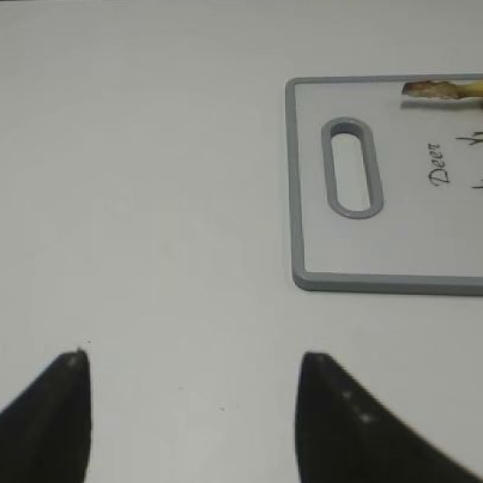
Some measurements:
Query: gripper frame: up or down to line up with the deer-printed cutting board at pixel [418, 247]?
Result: Down.
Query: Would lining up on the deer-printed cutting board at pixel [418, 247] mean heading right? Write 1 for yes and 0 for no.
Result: 1
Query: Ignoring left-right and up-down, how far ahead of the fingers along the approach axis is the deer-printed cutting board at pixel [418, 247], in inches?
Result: Approximately 11.0 in.
